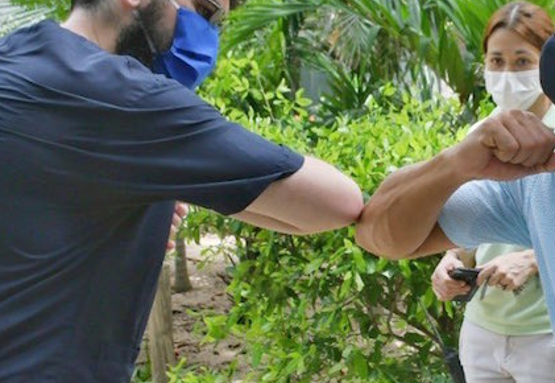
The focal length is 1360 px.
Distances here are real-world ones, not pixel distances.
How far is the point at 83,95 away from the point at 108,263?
30 centimetres

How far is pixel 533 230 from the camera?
2411 mm

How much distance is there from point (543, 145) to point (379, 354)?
2694 mm

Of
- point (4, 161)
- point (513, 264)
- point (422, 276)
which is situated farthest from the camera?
point (422, 276)

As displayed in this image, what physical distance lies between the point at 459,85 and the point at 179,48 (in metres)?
3.68

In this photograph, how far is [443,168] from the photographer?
245 centimetres

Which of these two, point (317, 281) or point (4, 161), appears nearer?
point (4, 161)

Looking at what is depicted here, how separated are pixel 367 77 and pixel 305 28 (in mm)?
727

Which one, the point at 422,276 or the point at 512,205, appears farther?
the point at 422,276

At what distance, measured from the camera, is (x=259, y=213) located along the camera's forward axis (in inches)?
100

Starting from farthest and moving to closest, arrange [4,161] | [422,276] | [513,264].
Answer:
1. [422,276]
2. [513,264]
3. [4,161]

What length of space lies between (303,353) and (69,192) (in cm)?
268

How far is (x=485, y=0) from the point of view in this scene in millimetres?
5724

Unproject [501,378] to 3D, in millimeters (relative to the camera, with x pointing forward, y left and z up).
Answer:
(4089, -679, -567)

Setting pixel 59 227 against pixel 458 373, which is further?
pixel 458 373

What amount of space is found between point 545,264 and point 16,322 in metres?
0.92

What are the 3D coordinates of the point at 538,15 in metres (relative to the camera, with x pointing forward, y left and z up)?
(4.03, -0.77, 0.52)

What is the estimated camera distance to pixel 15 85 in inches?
94.6

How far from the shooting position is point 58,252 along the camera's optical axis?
2403 mm

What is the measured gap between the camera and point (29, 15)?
913cm

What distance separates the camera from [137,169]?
94.1 inches

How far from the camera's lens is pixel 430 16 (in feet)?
20.6

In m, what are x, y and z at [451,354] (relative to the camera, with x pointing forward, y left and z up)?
(4.43, -0.57, -0.53)
